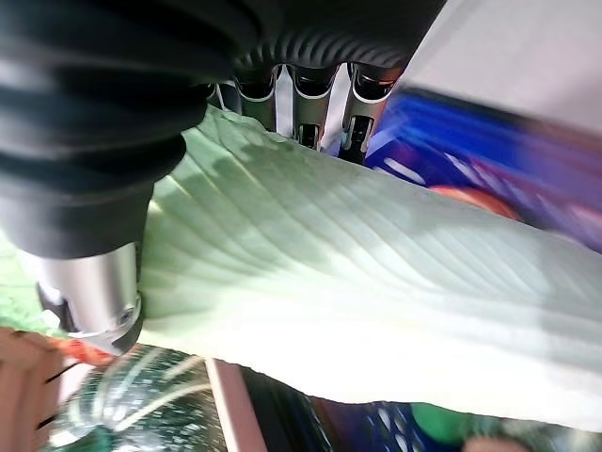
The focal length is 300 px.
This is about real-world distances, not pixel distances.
line length the spot at pixel x=297, y=363 to the spot at pixel x=404, y=261 ... 52 mm
the spot at pixel x=358, y=265 depth value ... 100 mm
the spot at pixel x=131, y=220 vs the spot at pixel x=297, y=363 farther ... the spot at pixel x=297, y=363
depth diff the spot at pixel x=404, y=261 - the spot at pixel x=283, y=31 ... 42 mm
depth of the spot at pixel x=267, y=351 ... 106 mm
3D distance between the spot at pixel x=267, y=351 and the spot at pixel x=358, y=265 ... 44 mm
